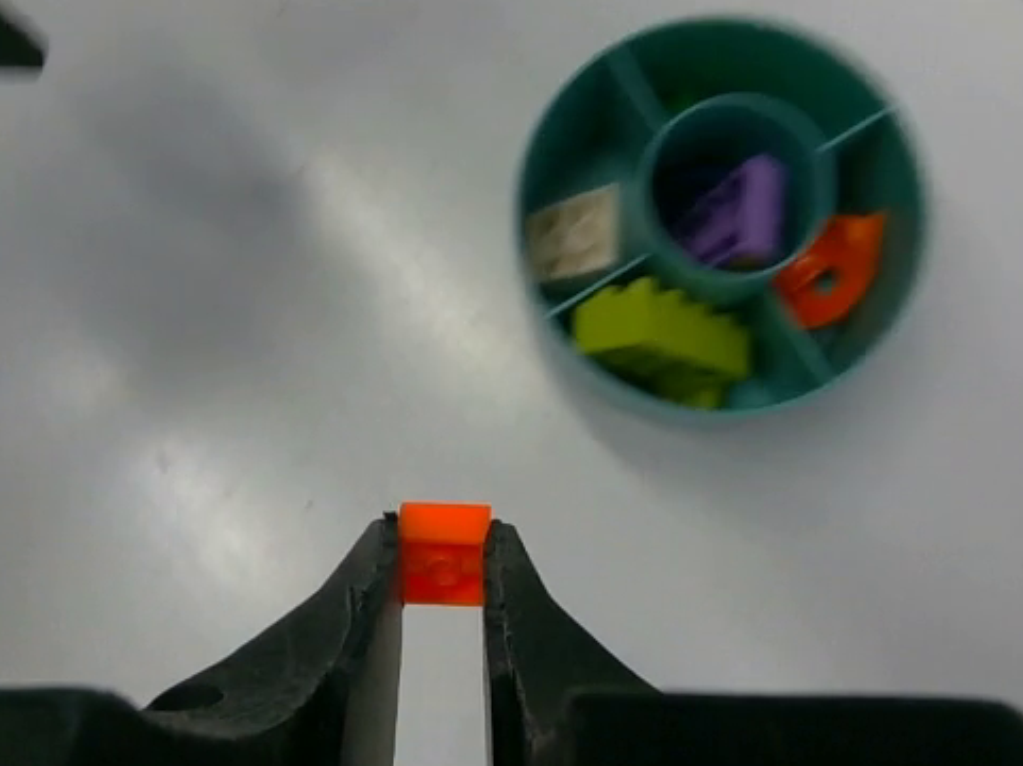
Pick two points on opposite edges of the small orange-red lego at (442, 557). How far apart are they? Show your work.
True span ~ 1.7 cm
Edges: (440, 605), (445, 503)
Apparent span = sqrt((445 - 440)**2 + (605 - 503)**2) = 102 px
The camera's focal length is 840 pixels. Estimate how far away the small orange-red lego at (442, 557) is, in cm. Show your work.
Distance from the camera = focal length * true span / apparent span = 840 * 1.7 / 102 = 14.0 cm
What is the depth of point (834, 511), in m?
0.38
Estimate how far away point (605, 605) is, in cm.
38.2
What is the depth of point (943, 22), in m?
0.39
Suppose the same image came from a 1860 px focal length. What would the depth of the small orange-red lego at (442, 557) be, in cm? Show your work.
Distance from the camera = focal length * true span / apparent span = 1860 * 1.7 / 102 = 31.0 cm
